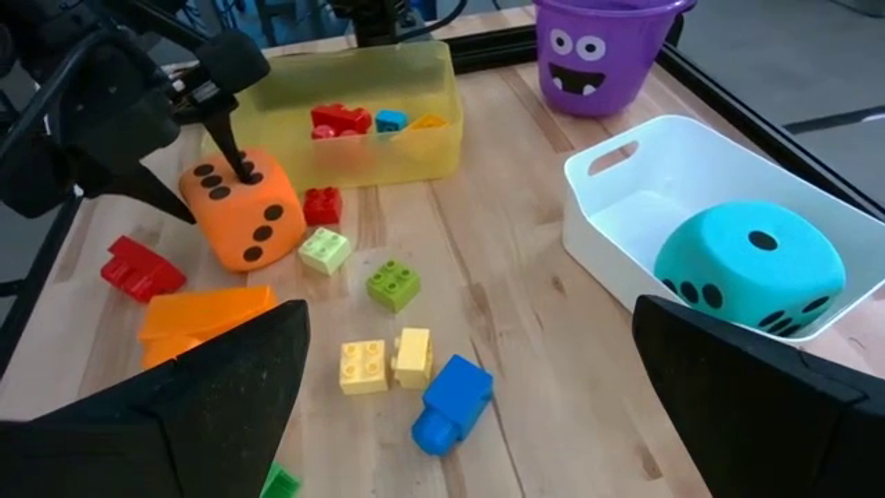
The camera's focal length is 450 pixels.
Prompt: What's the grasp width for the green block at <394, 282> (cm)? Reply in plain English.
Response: Measured across, the green block at <394, 282> comes to 3.7 centimetres.

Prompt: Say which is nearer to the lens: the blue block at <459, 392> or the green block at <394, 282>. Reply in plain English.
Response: From the camera's viewpoint, the closer of the blue block at <459, 392> and the green block at <394, 282> is the blue block.

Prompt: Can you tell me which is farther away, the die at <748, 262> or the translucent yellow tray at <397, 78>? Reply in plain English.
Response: Comparing how far the die at <748, 262> and the translucent yellow tray at <397, 78> are from the camera, the farther is the translucent yellow tray.

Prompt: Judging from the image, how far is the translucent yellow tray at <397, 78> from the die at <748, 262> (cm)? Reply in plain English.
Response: The distance from the translucent yellow tray at <397, 78> to the die at <748, 262> is 43.7 centimetres.

